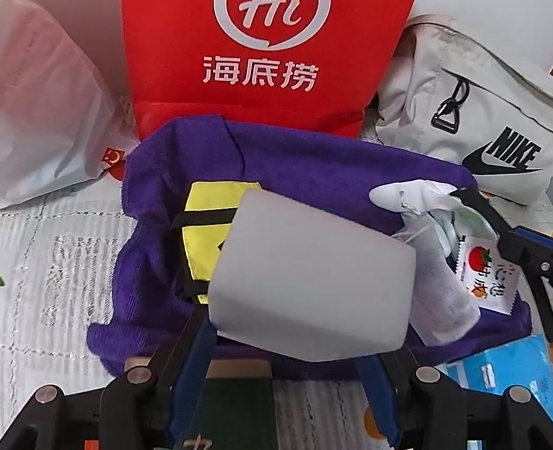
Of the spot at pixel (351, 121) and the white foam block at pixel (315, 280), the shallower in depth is the white foam block at pixel (315, 280).
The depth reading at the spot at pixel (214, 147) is eleven inches.
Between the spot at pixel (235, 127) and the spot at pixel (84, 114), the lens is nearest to the spot at pixel (84, 114).
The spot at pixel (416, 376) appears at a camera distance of three inches.
